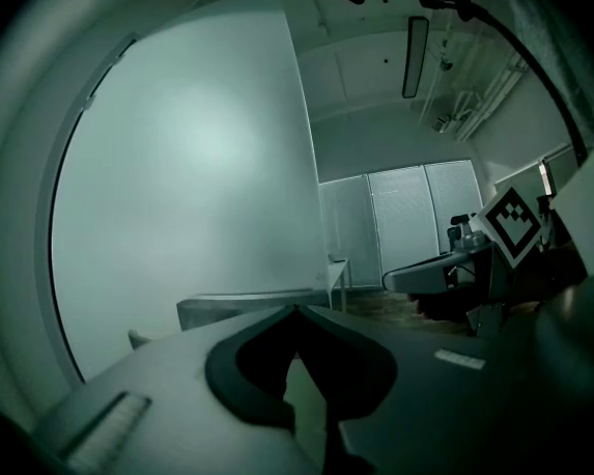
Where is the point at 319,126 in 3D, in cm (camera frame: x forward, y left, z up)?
(318.2, -53.8, 262.9)

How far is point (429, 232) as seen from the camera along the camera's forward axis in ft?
8.071

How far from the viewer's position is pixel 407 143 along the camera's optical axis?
249.9 centimetres

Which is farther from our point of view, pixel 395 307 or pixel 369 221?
pixel 369 221

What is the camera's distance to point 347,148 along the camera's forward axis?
295.4cm

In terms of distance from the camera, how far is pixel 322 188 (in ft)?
10.719

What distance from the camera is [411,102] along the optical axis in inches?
92.91

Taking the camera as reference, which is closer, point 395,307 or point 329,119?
point 395,307

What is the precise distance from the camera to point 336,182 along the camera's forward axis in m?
3.158

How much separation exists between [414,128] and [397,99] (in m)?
0.721

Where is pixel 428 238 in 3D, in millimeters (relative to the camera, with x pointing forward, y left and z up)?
(2465, -2502, -32)

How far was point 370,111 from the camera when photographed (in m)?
2.748

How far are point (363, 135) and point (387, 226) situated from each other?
2.010 m

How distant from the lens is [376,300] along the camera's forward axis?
232.5 cm

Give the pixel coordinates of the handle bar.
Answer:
[245,306]

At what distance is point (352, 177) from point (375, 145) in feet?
2.791

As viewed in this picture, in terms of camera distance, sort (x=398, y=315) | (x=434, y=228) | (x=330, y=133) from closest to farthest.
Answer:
(x=398, y=315), (x=434, y=228), (x=330, y=133)

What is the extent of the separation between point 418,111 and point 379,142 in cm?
134.3
